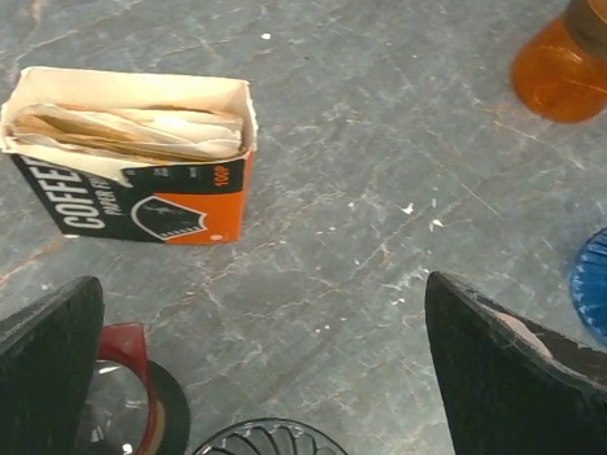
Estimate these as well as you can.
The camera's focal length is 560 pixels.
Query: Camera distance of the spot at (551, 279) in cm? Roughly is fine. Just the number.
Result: 45
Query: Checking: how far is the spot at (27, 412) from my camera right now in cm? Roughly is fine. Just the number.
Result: 10
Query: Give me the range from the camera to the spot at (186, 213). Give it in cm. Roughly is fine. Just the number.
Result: 37
